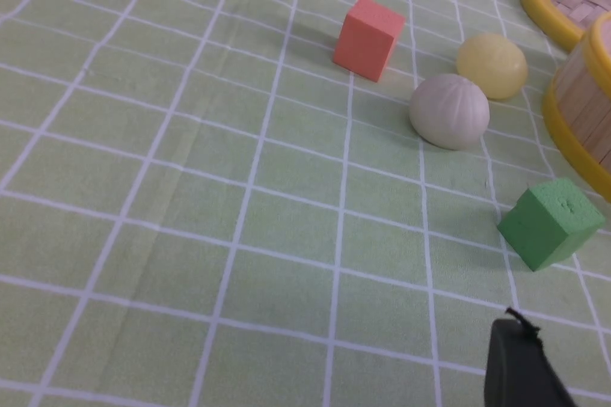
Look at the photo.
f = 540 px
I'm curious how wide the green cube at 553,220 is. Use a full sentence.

A grasp on the green cube at 553,220 requires a jaw opening of about 1.9 inches.

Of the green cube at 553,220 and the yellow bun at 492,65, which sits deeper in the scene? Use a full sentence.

From the camera's viewpoint, the farther of the green cube at 553,220 and the yellow bun at 492,65 is the yellow bun.

